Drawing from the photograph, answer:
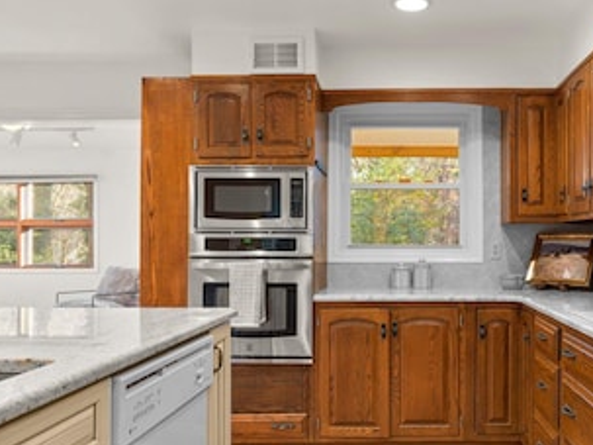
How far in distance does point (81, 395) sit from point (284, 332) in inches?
82.4

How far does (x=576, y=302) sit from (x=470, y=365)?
0.71m

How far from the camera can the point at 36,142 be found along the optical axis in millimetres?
8045

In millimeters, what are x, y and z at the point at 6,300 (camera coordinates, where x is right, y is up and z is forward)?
(-3581, -1013, 8098)

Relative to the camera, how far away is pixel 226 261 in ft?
11.2

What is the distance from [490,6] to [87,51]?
2.60m

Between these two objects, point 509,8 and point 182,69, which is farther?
point 182,69

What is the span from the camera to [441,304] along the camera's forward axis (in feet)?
10.4

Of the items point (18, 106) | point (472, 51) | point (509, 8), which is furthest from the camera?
point (18, 106)

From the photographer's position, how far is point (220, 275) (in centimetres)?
342

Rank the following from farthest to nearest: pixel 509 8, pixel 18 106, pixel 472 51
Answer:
1. pixel 18 106
2. pixel 472 51
3. pixel 509 8

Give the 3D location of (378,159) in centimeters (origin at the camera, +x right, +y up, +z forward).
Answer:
(58, 43, 395)

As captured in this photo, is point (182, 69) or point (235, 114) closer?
point (235, 114)

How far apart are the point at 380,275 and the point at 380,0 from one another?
174 centimetres

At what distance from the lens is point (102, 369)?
131 centimetres

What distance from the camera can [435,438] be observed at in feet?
10.3

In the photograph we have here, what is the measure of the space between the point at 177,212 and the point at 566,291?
2.34m

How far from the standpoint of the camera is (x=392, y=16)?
126 inches

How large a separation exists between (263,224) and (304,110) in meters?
0.69

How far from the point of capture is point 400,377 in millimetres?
3189

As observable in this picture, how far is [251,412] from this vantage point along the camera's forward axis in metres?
3.33

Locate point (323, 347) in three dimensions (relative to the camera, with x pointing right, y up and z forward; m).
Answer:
(0.17, -0.71, 3.27)

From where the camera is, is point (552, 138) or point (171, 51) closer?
point (552, 138)
